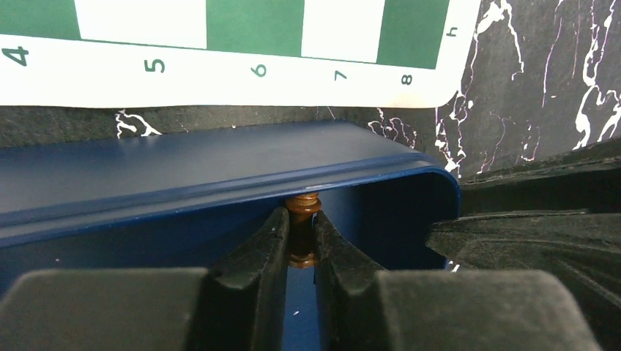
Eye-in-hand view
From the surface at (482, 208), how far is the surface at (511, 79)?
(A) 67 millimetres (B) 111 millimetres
B
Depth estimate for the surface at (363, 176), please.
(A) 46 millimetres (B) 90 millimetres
B
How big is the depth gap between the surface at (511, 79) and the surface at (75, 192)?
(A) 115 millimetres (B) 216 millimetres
A
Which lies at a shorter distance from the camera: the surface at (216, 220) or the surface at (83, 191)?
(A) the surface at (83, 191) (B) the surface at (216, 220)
A
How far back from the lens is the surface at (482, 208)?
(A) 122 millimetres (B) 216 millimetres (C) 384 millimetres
A
